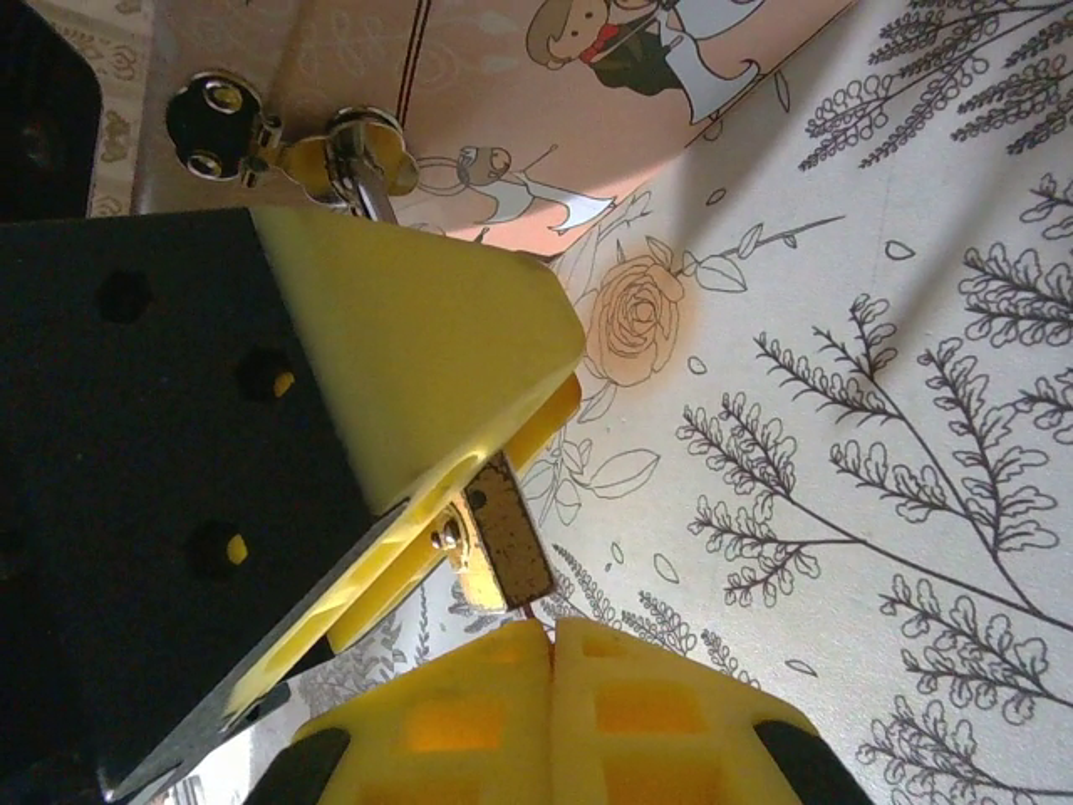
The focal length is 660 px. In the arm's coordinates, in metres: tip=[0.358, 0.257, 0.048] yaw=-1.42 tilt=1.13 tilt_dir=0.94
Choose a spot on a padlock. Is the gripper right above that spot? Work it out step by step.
Padlock: pixel (505, 540)
Spot straight below the gripper: (549, 651)
Gap right in the image ≈ 0.007 m (measured parallel to the ground, though from here the point appears left of the landing spot)
Gap up in the image ≈ 0.015 m
Image right, in the arm's axes = (cos(yaw), sin(yaw)) = (cos(-1.42), sin(-1.42)) = (0.150, -0.989)
Image up, in the arm's axes = (-sin(yaw), cos(yaw)) = (0.989, 0.150)
Move = gap right × image right + gap up × image up = 0.007 × (0.150, -0.989) + 0.015 × (0.989, 0.150) = (0.016, -0.005) m
New position = tip + move = (0.358, 0.257) + (0.016, -0.005) = (0.374, 0.252) m
Distance to move = √(0.016² + (-0.005)²) = 0.017 m
Lined up (within 0.02 m)? 0.017 < 0.02, so yes
